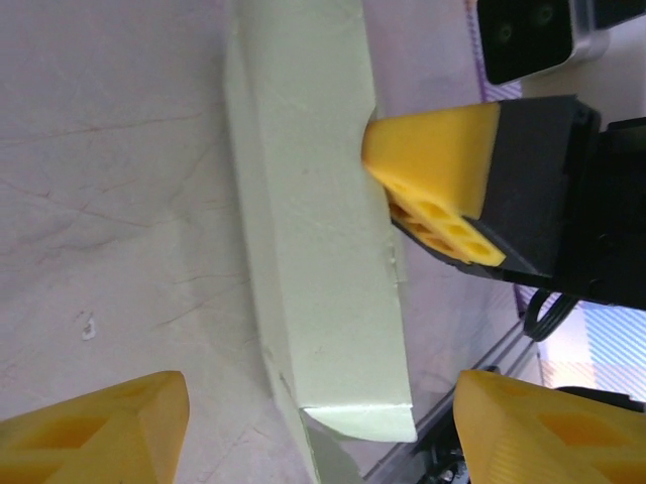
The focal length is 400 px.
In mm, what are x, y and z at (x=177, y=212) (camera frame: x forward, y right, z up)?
(210, -74, 17)

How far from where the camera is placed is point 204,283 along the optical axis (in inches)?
8.55

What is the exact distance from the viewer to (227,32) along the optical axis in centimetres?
25.0

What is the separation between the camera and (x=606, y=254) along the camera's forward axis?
12.8 centimetres

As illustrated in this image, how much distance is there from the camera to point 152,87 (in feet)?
0.684

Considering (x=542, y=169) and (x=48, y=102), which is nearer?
(x=542, y=169)

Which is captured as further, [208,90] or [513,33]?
[208,90]

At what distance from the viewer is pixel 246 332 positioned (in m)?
0.234

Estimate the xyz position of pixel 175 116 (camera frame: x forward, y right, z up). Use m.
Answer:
(0.216, -0.078, 0.070)

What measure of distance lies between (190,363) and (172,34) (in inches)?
7.13

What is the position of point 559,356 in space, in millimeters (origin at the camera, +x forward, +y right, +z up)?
(654, 404, -189)

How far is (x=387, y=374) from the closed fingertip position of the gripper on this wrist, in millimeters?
41

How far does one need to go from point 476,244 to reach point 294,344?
0.233 ft

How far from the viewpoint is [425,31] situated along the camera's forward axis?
0.483 metres

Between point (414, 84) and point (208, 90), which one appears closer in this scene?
point (208, 90)

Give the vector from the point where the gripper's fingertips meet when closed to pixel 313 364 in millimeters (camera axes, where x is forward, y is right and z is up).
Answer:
(40, -2, -5)

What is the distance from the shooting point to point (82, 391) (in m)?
0.168

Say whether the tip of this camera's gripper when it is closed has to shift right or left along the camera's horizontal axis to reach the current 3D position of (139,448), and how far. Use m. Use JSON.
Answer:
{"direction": "left", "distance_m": 0.033}

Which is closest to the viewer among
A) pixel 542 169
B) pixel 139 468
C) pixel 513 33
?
pixel 139 468

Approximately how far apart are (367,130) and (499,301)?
20.40 inches

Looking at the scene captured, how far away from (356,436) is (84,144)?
173mm

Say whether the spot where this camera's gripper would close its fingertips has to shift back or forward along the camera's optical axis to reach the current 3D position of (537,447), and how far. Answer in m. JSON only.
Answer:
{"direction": "back", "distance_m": 0.032}

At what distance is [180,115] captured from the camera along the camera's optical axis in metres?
0.218

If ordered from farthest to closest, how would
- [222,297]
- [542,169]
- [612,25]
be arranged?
1. [222,297]
2. [612,25]
3. [542,169]

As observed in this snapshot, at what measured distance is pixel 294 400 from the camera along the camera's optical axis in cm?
13.8

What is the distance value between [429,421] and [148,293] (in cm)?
30.5
